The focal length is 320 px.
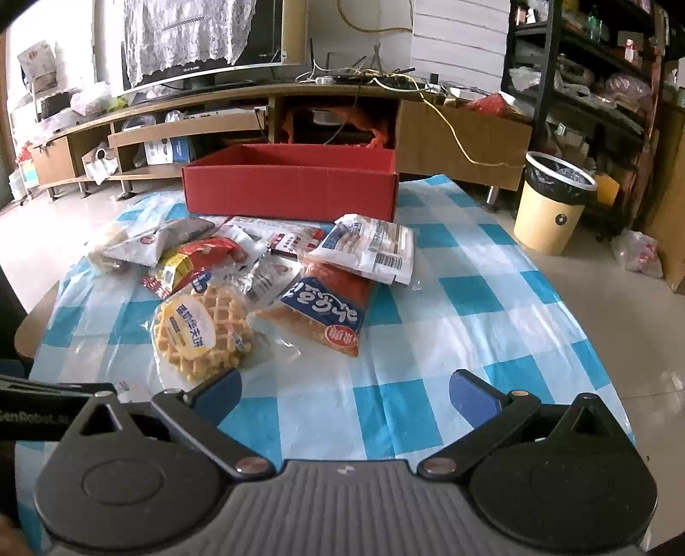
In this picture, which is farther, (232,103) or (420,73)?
(420,73)

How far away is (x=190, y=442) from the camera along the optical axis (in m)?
0.06

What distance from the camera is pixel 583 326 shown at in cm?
66.2

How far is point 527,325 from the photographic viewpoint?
0.28 metres

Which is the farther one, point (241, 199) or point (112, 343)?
point (241, 199)

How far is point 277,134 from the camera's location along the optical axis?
0.93 meters

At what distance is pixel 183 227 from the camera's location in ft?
1.10

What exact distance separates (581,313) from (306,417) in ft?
2.72

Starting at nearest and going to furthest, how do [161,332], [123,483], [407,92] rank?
[123,483], [161,332], [407,92]

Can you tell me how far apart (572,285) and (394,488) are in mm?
1001

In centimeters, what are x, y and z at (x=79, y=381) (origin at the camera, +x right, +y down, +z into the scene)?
(-23.7, 7.5, 20.4)

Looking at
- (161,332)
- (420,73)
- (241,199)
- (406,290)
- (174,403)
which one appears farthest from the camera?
(420,73)

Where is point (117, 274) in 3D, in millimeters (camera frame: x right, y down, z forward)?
(-268, -27, 305)

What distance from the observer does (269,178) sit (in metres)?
0.36

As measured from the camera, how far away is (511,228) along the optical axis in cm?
99.8

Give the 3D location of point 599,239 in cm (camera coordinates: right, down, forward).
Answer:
(106.9, -24.3, 101.5)

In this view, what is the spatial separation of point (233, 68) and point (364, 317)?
116.8 cm

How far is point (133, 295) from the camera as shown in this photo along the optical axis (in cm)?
28.3

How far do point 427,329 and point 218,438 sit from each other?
9.09 inches

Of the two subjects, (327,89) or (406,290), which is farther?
(327,89)

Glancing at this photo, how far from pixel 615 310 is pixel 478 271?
0.77m

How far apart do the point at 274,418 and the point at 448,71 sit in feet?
4.39

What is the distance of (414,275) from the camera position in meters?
0.33
